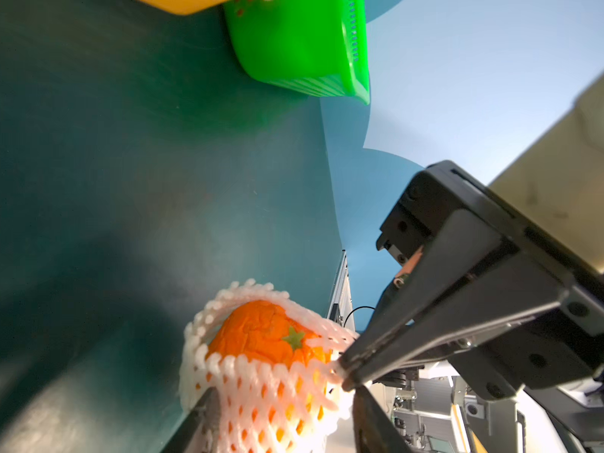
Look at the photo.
Question: Give the depth of point (342, 45) relative to the camera. Roughly is fine.
Answer: Approx. 177 mm.

Question: Which is the closer of the two, point (290, 31) or point (198, 217)?
Answer: Point (198, 217).

Question: how far between point (464, 28) and point (303, 61)
Roughly is fine.
Answer: Approx. 462 mm.

Question: depth of point (464, 28)
Roughly is fine.
Answer: Approx. 487 mm.

